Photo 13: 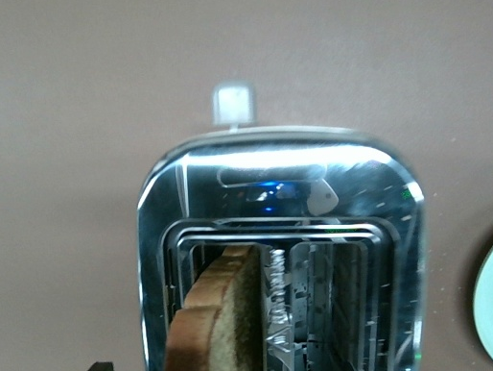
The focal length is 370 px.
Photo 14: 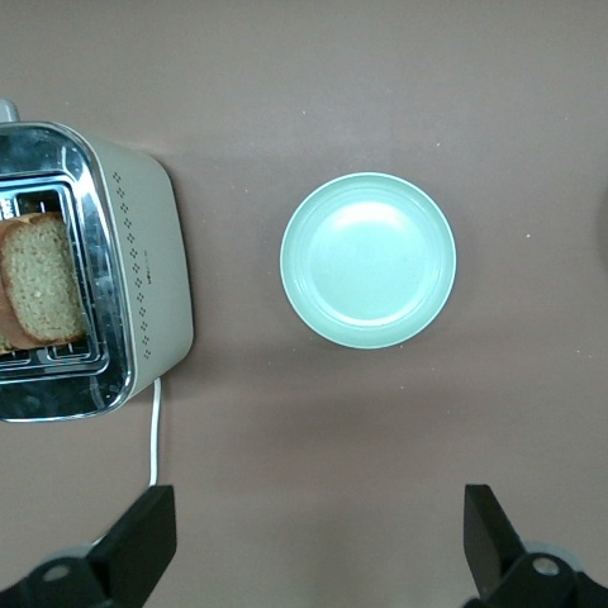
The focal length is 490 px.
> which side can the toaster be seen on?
Left.
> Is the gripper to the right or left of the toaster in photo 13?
Left.
